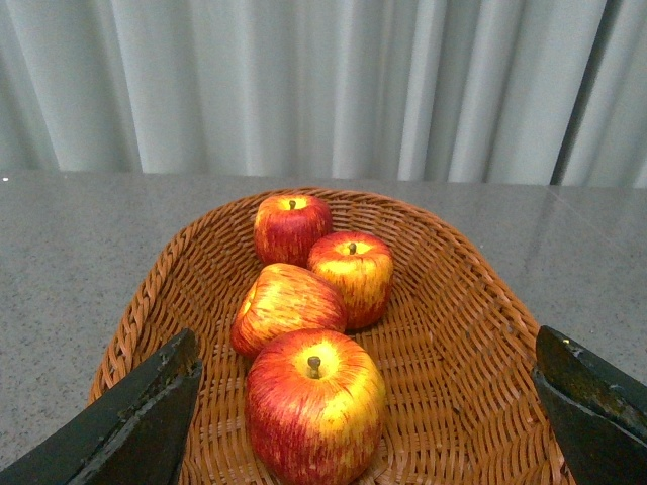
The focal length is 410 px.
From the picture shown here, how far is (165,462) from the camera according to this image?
0.09m

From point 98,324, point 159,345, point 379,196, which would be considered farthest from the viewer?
point 379,196

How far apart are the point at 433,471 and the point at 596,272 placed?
0.32 meters

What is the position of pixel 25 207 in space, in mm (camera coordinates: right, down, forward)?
(-389, -53, 522)

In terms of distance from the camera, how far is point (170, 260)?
0.29m

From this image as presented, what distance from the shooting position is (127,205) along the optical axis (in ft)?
1.73

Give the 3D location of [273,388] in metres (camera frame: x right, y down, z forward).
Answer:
(-0.022, 0.063, 0.180)

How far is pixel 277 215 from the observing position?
0.33m

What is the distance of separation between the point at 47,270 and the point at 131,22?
1.127ft

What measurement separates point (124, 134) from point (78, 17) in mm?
169

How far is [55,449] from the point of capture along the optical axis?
2.42 inches

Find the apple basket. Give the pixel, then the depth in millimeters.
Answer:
(455,354), 276 millimeters

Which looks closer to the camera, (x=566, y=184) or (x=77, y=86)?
(x=77, y=86)

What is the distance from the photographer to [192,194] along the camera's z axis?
56.8cm

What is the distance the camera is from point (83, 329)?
0.32 m

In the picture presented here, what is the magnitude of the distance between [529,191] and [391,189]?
0.694ft

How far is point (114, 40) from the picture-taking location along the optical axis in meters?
0.57

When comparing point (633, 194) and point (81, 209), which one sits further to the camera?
point (633, 194)
